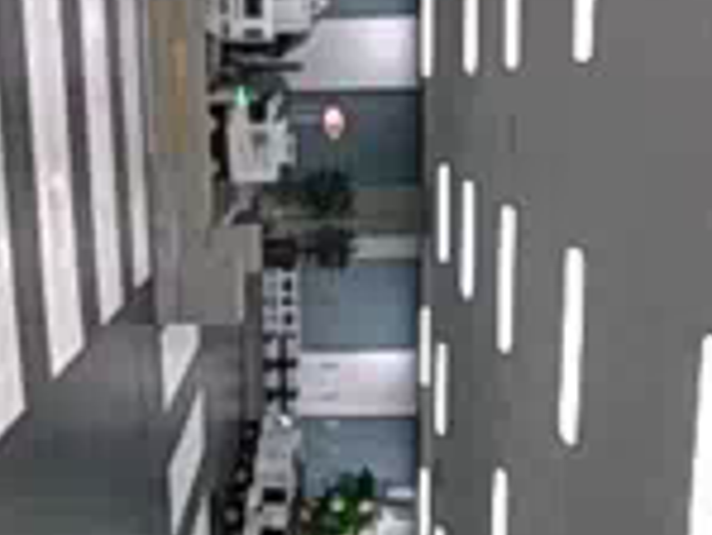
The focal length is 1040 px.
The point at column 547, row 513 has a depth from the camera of 281.9 inches.
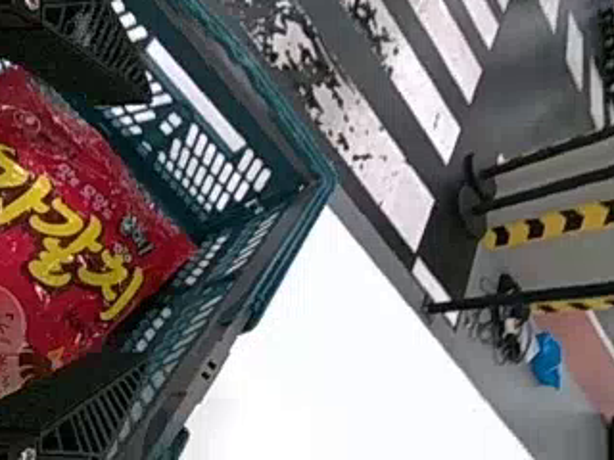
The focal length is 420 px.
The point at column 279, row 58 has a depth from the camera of 64.1 inches.
